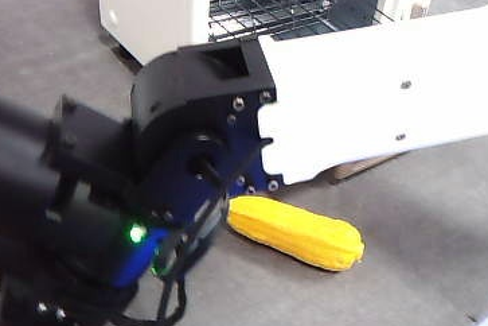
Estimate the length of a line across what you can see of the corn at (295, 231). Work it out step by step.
Actual size ≈ 4.2 cm
Edges: (289, 254), (302, 209)
Apparent size = sqrt((302 - 289)^2 + (254 - 209)^2) = 47 px
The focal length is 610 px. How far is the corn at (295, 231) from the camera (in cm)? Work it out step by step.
Depth = focal length * actual size / apparent size = 610 * 4.2 / 47 = 54.5 cm
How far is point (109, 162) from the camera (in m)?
0.300
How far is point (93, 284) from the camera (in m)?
0.351
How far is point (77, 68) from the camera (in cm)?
72.1
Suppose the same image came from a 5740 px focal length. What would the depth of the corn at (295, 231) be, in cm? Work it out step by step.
Depth = focal length * actual size / apparent size = 5740 * 4.2 / 47 = 512.9 cm
